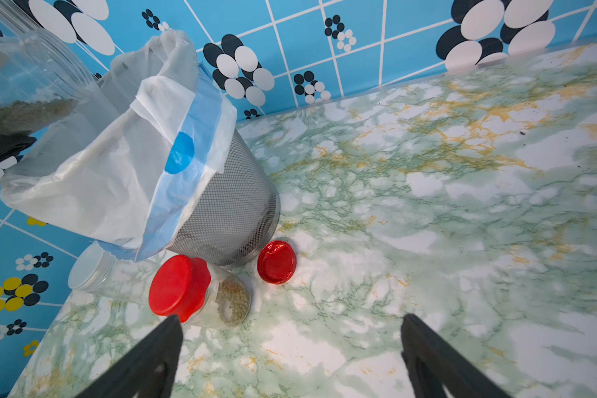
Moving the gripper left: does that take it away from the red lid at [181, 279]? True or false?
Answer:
False.
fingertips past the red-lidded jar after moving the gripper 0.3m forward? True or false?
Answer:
True.
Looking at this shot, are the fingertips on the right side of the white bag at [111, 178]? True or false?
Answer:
True.
